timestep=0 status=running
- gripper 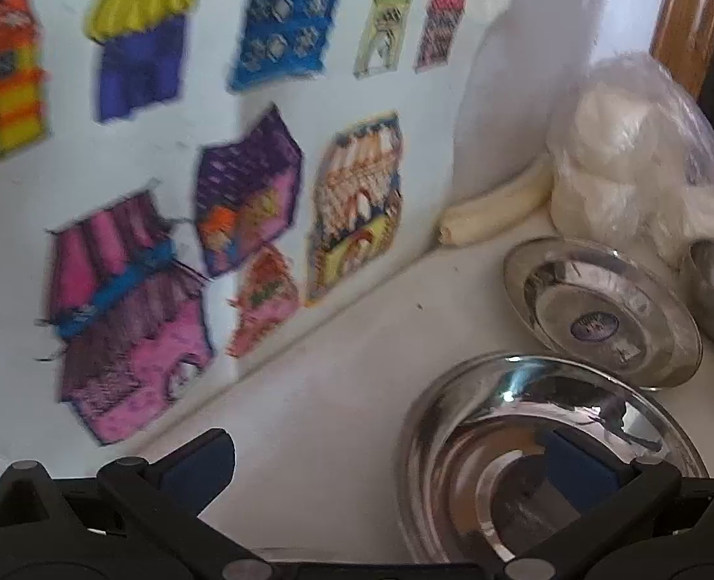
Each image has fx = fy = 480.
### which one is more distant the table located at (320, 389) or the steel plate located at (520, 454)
table

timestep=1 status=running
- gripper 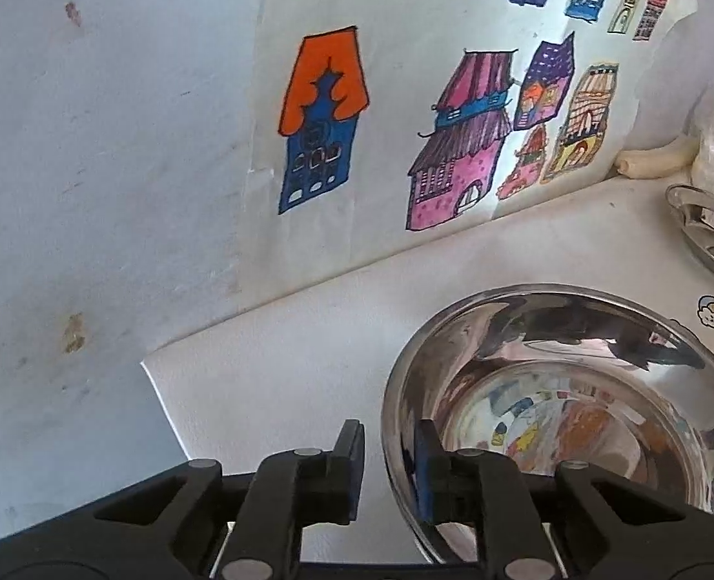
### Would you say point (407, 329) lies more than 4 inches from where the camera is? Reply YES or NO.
YES

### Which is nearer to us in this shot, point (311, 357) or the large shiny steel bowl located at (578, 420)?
large shiny steel bowl located at (578, 420)

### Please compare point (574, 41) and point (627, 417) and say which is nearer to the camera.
point (627, 417)

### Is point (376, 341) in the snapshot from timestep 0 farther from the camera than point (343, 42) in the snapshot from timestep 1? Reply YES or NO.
YES

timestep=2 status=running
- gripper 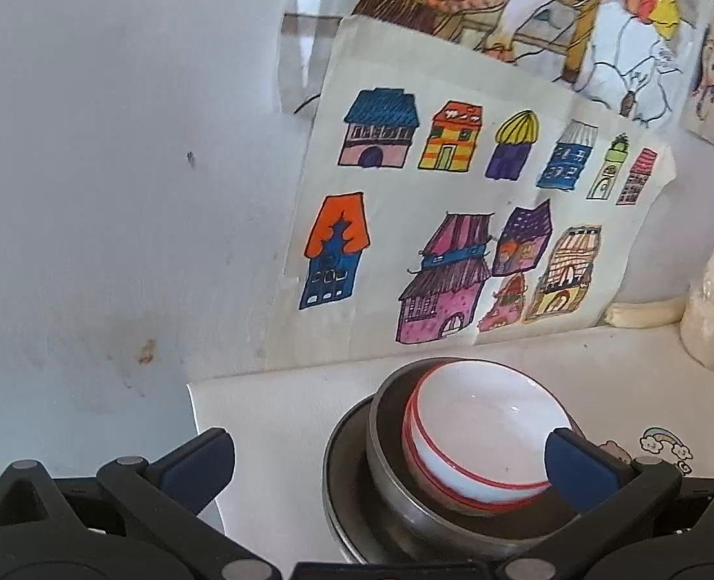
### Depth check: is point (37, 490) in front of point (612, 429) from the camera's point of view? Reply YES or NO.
YES

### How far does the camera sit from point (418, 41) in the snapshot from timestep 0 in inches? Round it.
10

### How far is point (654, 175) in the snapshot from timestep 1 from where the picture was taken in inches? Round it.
17

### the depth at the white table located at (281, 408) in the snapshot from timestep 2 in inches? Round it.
12

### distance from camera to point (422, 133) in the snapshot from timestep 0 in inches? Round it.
12

